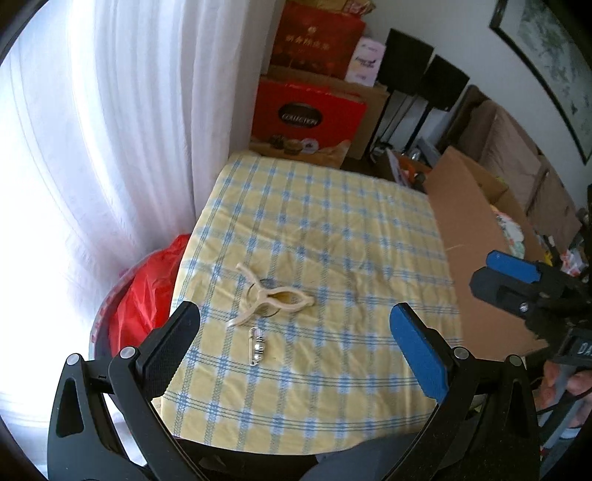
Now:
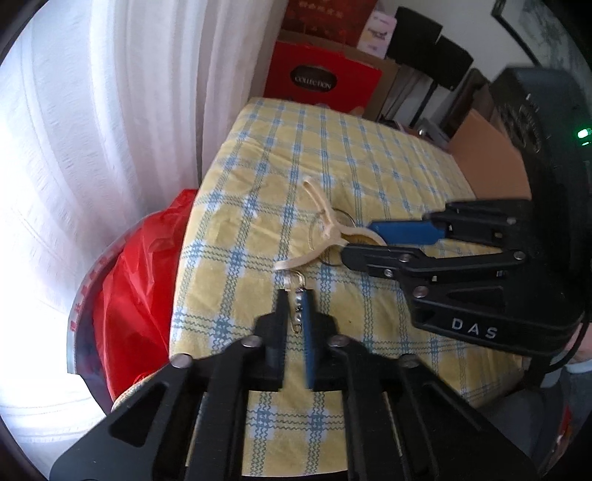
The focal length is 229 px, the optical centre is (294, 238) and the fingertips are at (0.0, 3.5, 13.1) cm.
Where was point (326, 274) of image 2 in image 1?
[261, 325]
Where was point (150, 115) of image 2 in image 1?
[146, 180]
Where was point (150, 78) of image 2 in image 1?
[142, 153]
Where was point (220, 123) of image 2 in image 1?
[204, 180]
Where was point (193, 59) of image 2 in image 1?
[175, 134]
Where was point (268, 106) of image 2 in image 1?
[243, 167]
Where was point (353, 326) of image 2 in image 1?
[276, 361]
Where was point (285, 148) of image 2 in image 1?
[249, 216]
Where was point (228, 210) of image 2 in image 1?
[200, 275]
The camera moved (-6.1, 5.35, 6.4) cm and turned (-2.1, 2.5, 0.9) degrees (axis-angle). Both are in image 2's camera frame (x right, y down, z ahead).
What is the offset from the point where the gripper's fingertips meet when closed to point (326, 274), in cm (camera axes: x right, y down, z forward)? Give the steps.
In image 1: (261, 325)
Lens distortion: small
With the camera's turn undone = (261, 325) rotated by (2.1, -2.5, -0.9) degrees = (253, 317)
Shift in x = 253 - 326 = -73 px
Pixels from centre = 253 - 294 = -41 px
Depth = (focal length * move right - pixels from centre * move ahead) / shift = (229 * (-6.1) - (-41) * 6.4) / (-73) = (-1396.9 - (-262.4)) / (-73) = -1134.5 / (-73) = 15.5 cm
Right of the camera = (x - centre x) * depth / focal length = (326 - 294) * 15.5 / 229 = 2.2 cm
Down from the camera = (y - centre y) * depth / focal length = (274 - 238) * 15.5 / 229 = 2.4 cm
Offset = (right, down, depth) - fingertips = (2.2, 2.4, 15.5) - (0.0, 3.5, 13.1) = (2.2, -1.1, 2.4) cm
Between the fingers? no
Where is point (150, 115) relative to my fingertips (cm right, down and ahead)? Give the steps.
In image 1: (146, 180)
Lens distortion: too large to triangulate
Depth by eye ~ 20.6 cm
Right of the camera ~ -17.4 cm
Down from the camera ~ -14.9 cm
Offset = (right, down, depth) - fingertips = (-17.4, -14.9, 20.6) - (0.0, 3.5, 13.1) = (-17.4, -18.4, 7.5) cm
Between the fingers? no
